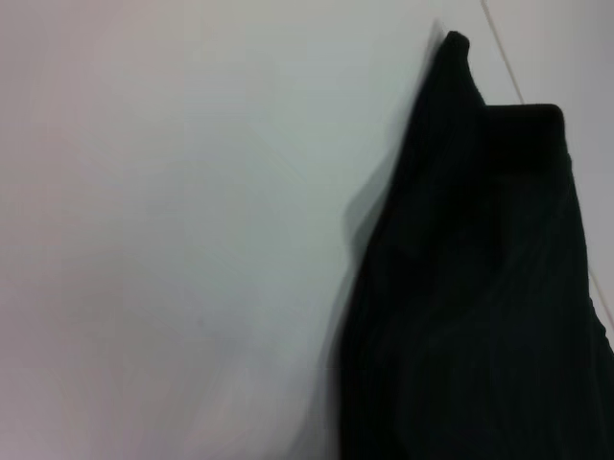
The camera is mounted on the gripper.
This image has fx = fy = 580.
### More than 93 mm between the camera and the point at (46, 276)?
yes

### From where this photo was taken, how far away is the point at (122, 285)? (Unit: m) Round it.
0.14 m

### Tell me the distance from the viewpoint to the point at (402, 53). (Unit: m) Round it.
0.25 m

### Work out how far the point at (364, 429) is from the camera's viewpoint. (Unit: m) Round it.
0.19 m

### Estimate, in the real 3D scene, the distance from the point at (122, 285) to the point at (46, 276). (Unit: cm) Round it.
2 cm

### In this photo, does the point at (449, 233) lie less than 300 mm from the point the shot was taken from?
yes

